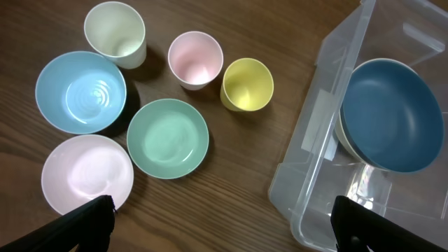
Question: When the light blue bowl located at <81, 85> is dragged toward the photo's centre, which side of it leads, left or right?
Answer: right

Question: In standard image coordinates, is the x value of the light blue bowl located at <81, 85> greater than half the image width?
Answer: no

